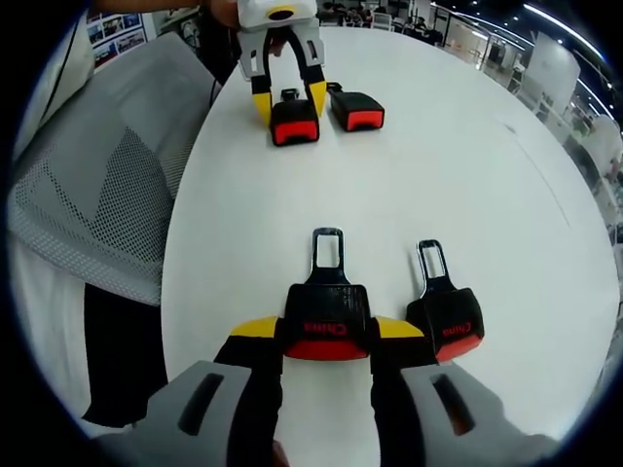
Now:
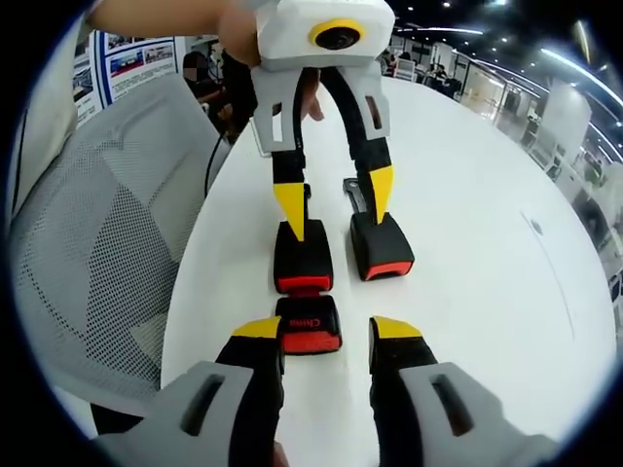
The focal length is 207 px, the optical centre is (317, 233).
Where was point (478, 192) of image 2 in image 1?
[447, 98]
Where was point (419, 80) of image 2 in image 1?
[397, 31]
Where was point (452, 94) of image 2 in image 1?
[433, 44]
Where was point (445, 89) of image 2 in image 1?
[425, 39]
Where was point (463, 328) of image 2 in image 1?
[445, 169]
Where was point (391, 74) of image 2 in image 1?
[368, 26]
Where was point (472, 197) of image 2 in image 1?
[441, 100]
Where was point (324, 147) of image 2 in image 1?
hidden
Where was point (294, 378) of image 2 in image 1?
[296, 198]
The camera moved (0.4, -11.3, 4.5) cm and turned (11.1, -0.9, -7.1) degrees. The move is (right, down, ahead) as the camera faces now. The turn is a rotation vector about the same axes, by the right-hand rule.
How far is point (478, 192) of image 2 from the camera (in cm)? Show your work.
Match in image 1: (447, 98)
Lens distortion: too large to triangulate
Depth ≈ 31.2 cm
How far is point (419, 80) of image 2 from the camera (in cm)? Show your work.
Match in image 1: (397, 31)
Lens distortion: too large to triangulate
Depth ≈ 311.1 cm
